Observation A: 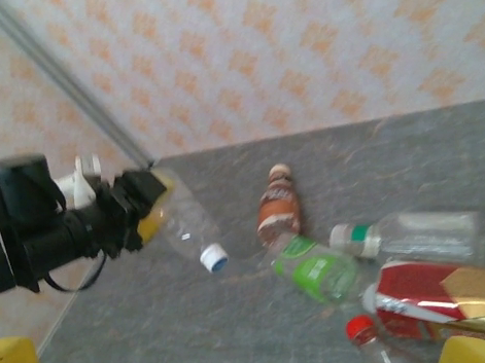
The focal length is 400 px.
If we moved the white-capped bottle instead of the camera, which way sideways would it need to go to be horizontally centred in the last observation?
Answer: left
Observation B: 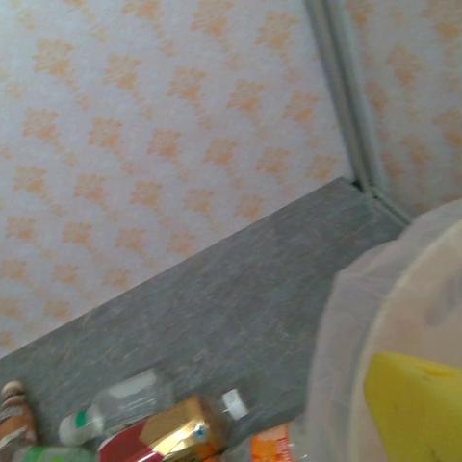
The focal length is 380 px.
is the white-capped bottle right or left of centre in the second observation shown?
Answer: left
